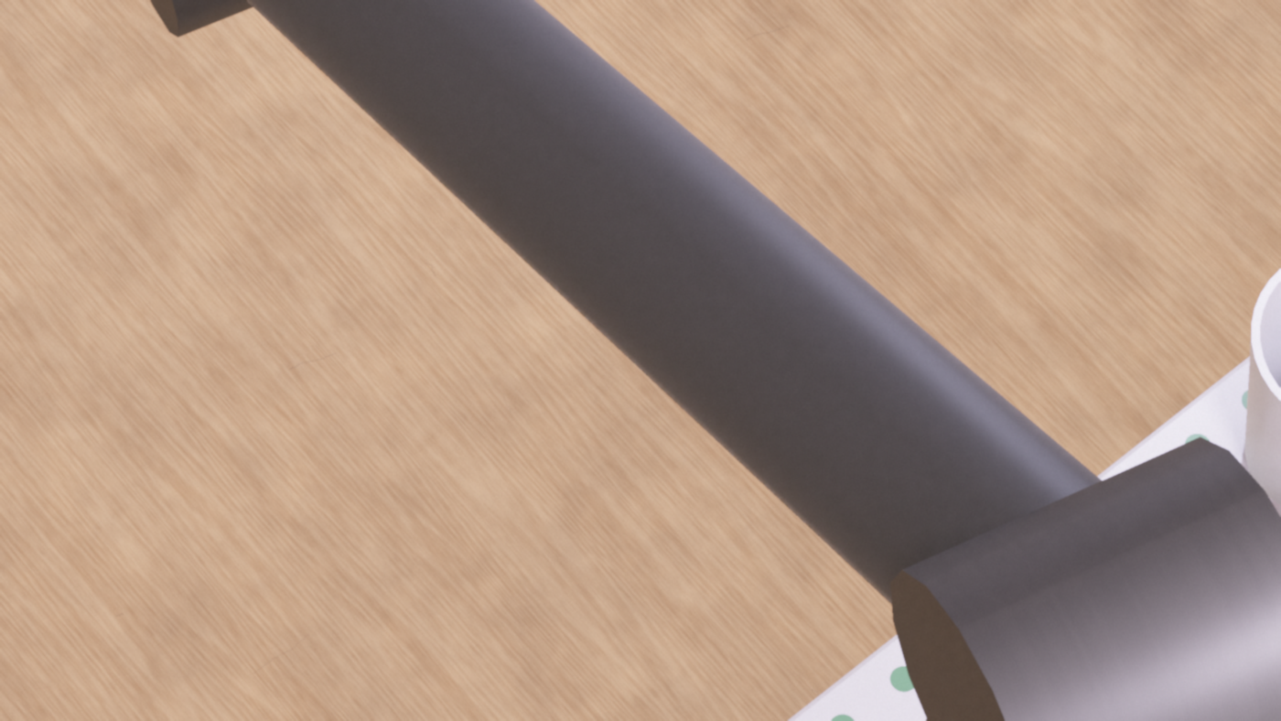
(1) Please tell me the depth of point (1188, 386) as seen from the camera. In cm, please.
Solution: about 250 centimeters
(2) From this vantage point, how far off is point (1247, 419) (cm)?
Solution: about 145 centimeters
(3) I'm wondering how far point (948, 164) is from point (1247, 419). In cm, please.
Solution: about 112 centimeters
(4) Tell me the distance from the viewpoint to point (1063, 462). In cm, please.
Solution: about 94 centimeters
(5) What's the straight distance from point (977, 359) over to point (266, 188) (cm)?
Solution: about 47 centimeters
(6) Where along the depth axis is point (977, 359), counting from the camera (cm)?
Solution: about 250 centimeters
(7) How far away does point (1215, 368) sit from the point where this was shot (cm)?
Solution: about 250 centimeters
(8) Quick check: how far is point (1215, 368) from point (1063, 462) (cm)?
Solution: about 159 centimeters
